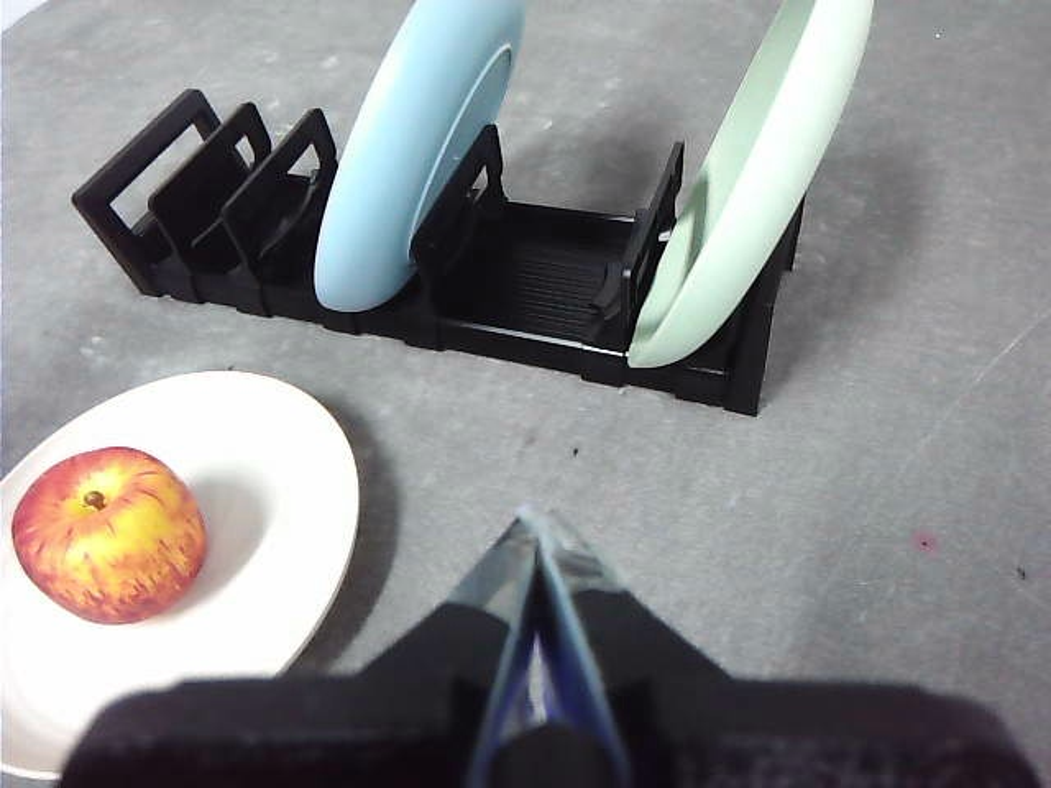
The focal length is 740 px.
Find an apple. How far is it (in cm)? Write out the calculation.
Position in the image: (107, 529)
Opposite edges: (47, 471), (176, 600)
Span in pixels = sqrt((176 - 47)^2 + (600 - 471)^2) = 182 px
True span ≈ 7.8 cm
Depth = focal length * true span / span in pixels = 740 * 7.8 / 182 = 31.7 cm
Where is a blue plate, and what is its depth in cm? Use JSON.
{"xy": [439, 86], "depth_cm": 29.9}
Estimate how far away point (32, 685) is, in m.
0.325
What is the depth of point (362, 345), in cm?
44.1
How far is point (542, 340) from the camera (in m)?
0.394
